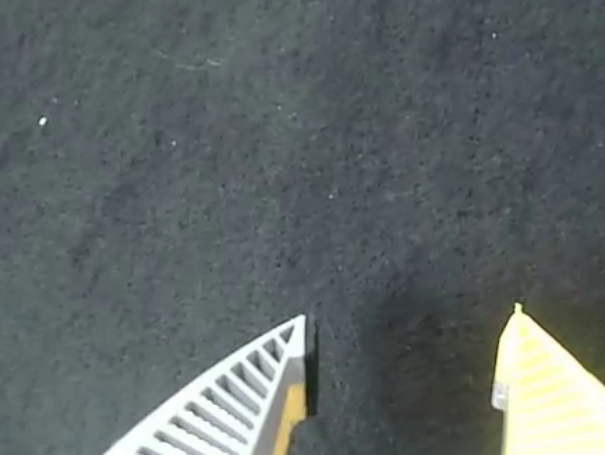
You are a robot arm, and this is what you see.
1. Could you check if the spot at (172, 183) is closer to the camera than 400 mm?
Yep
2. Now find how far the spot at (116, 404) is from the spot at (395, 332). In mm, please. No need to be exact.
The vector from the spot at (395, 332) to the spot at (116, 404) has a length of 72 mm.
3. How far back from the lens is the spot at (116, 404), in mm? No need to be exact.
The photo places the spot at (116, 404) at a depth of 158 mm.
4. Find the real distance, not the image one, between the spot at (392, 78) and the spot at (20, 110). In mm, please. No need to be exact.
The vector from the spot at (392, 78) to the spot at (20, 110) has a length of 98 mm.
